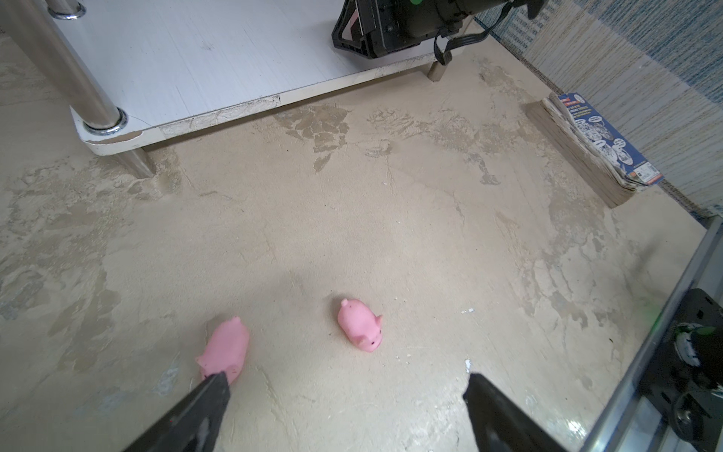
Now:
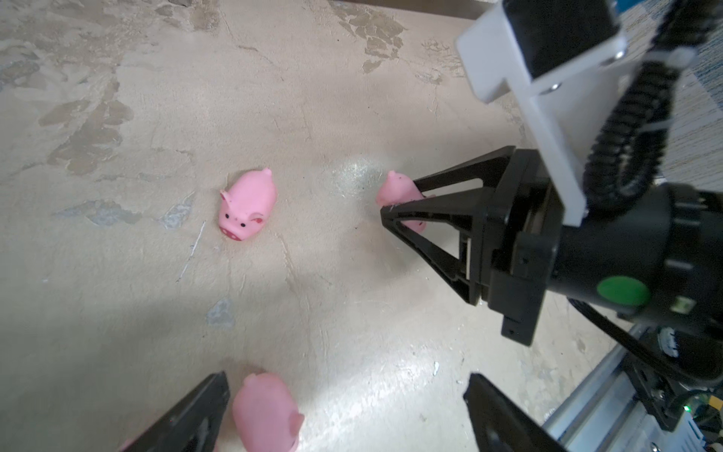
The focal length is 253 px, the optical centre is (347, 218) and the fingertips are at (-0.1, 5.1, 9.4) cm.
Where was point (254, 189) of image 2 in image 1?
[226, 343]
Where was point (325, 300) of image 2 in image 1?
[311, 420]
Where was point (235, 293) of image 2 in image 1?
[227, 440]
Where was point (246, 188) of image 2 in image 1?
[218, 345]
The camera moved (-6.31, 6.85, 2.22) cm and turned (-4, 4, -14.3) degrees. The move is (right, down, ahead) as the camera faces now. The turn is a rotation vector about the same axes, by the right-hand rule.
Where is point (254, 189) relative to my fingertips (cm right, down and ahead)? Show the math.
In image 1: (226, 343)
Lens distortion: small, but non-square pixels can throw off triangulation
Estimated depth: about 17.3 cm
Right of the camera: about -6.3 cm
Down from the camera: about -1.8 cm
Offset = (right, down, depth) - fingertips = (-6.3, -1.8, 17.3) - (-0.1, 5.1, 9.4) = (-6.2, -6.9, 7.9) cm
Between the fingers? no
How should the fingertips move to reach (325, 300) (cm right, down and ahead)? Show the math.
In image 1: (311, 420)
Lens distortion: small, but non-square pixels can throw off triangulation
Estimated depth: about 19.1 cm
Right of the camera: about -1.7 cm
Down from the camera: about 5.8 cm
Offset = (right, down, depth) - fingertips = (-1.7, 5.8, 19.1) - (-0.1, 5.1, 9.4) = (-1.6, 0.7, 9.7) cm
Between the fingers? no
